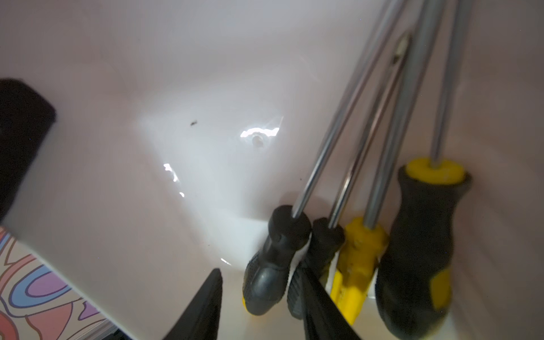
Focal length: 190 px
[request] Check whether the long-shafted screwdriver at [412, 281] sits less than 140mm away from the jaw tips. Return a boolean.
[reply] True
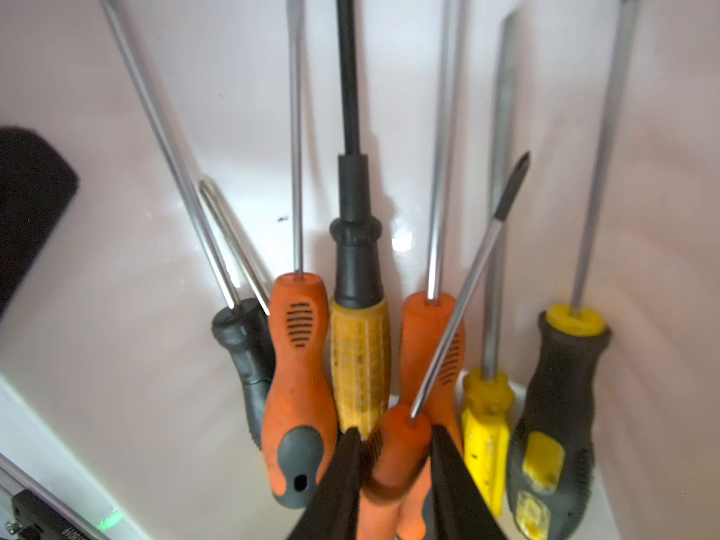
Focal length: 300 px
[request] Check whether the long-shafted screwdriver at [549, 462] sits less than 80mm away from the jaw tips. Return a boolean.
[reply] True
